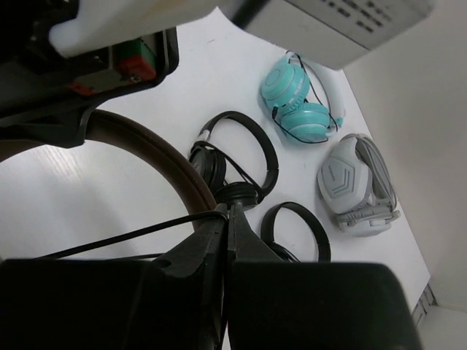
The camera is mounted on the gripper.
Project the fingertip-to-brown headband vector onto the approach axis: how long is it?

About 1.3in

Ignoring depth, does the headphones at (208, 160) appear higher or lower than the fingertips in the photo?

Higher

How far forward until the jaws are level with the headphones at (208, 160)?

About 6.7in

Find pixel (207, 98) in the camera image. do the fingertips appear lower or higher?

Lower

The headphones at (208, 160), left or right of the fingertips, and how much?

1.4in left

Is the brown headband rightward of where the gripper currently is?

No

